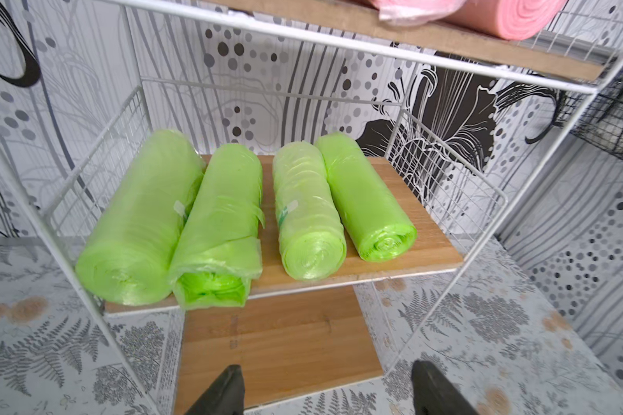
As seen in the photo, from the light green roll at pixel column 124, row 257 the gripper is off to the right.
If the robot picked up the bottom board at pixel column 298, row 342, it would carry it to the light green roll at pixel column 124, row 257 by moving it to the left in the frame.
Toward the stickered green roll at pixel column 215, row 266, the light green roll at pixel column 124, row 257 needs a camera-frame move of 2.0 inches to the right, 0.2 inches down and 0.0 inches forward.
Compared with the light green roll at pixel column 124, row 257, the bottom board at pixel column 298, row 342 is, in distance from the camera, farther.
